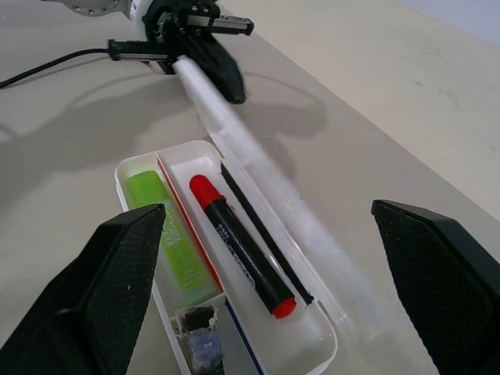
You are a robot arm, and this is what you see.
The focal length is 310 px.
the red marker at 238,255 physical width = 17 mm
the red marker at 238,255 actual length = 126 mm
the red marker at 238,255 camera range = 211 mm
